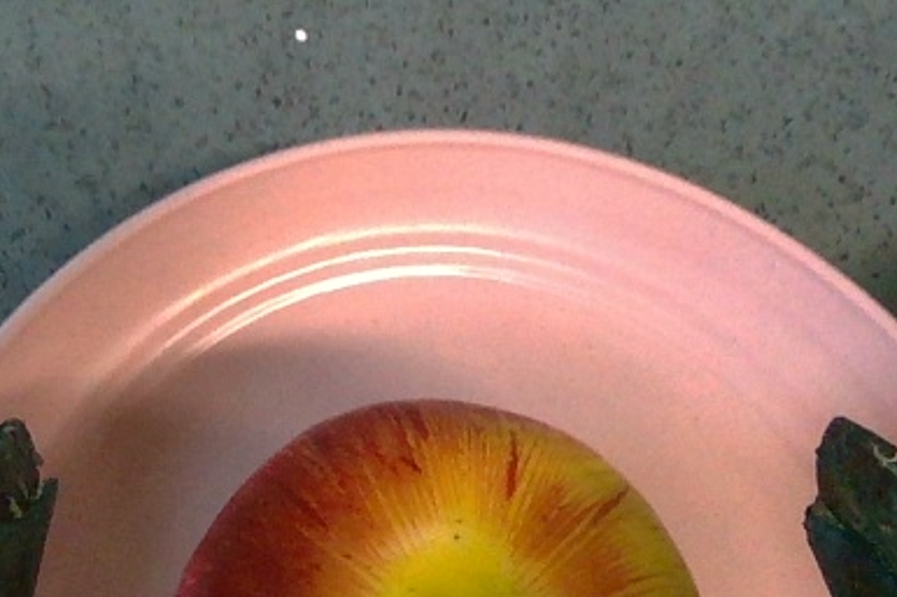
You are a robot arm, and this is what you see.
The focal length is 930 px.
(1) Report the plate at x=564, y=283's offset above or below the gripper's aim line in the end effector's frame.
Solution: Down by 0.036 meters
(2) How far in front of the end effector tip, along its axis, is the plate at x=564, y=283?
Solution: About 0.086 meters
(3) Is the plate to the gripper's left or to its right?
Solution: Right
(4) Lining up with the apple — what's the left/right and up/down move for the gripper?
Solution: Right by 0.004 meters; down by 0.021 meters
